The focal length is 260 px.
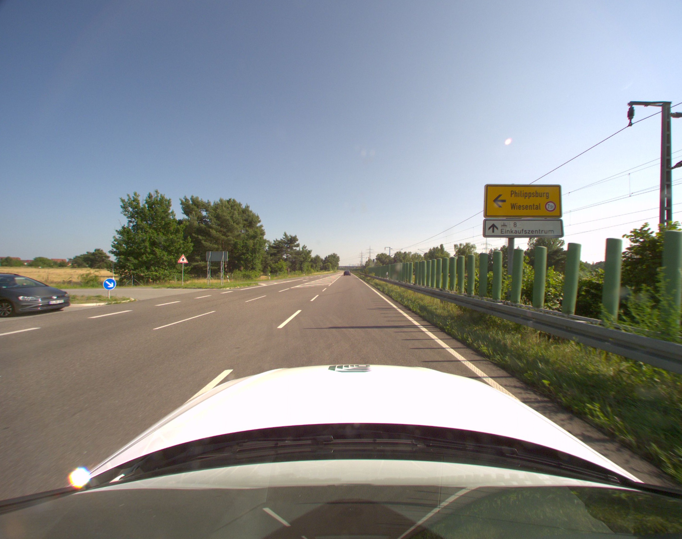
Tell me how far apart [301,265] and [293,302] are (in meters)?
67.8

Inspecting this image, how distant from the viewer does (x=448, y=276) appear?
9.25 metres

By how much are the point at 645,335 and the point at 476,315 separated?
163 inches

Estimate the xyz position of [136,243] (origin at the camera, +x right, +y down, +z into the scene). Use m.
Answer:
(-23.43, -2.72, 28.59)

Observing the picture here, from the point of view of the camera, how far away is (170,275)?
3145 cm

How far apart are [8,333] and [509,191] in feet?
45.9

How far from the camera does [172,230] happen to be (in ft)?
103

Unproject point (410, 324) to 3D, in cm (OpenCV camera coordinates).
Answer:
(181, 156, 719)

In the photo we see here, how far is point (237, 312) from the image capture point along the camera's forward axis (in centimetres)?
957

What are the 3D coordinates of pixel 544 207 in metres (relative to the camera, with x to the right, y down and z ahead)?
(5.34, -1.59, 6.85)

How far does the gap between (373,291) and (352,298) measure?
15.5 feet

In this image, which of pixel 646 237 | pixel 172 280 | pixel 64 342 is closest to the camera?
pixel 64 342

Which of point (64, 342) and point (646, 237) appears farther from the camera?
point (646, 237)

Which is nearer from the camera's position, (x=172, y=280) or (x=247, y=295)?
(x=247, y=295)

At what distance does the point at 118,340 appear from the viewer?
19.1ft

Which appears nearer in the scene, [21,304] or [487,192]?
[487,192]

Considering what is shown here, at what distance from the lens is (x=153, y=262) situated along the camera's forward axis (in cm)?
3057

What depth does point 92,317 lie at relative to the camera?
9.10 m

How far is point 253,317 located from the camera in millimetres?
8539

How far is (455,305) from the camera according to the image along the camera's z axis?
8.06 meters

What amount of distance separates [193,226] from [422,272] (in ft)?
137

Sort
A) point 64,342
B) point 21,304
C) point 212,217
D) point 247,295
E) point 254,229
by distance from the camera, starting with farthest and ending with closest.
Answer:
1. point 254,229
2. point 212,217
3. point 247,295
4. point 21,304
5. point 64,342

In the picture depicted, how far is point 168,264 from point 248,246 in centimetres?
1395
